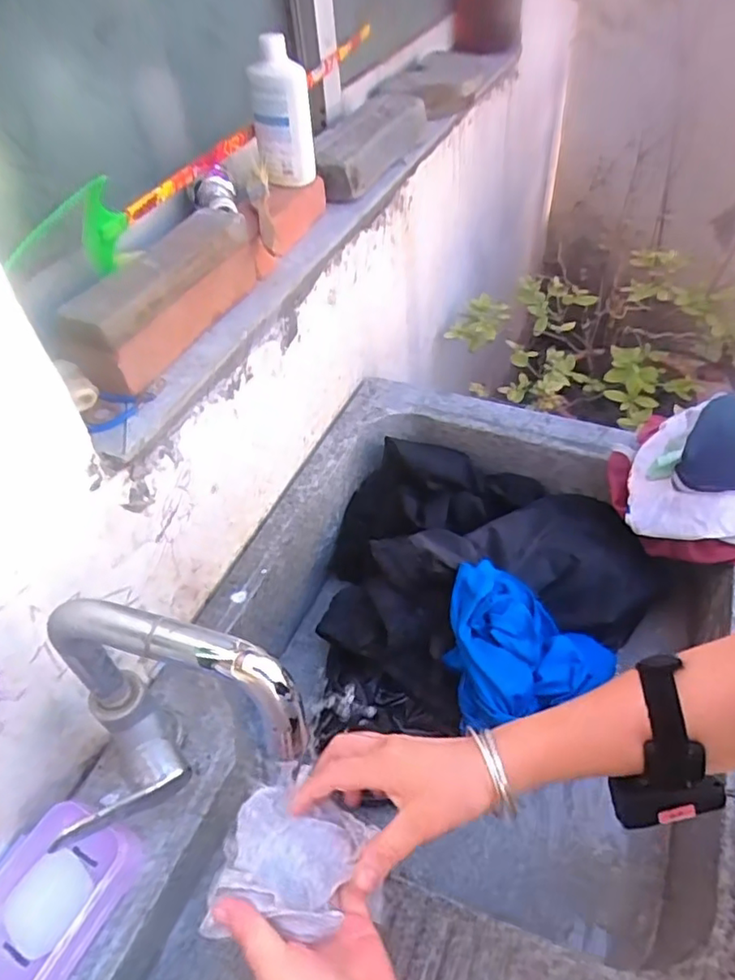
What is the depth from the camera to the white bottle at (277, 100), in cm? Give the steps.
Edge pixels: (271, 33), (292, 188)
Physical size parallel to the image plane ≈ 16.5 cm
Size in the image = √((292 - 271)² + (188 - 33)²) = 156 px
Focal length ≈ 600 px
Distance = focal length · physical size / size in the image = 600 · 16.5 / 156 = 63.5 cm
